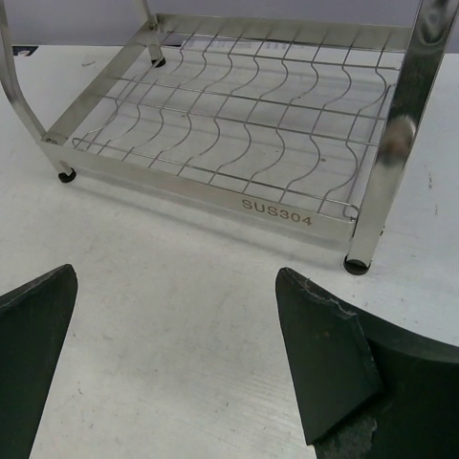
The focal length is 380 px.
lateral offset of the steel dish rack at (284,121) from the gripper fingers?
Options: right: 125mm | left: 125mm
right: 125mm
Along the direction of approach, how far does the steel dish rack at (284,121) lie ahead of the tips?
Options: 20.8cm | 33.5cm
33.5cm
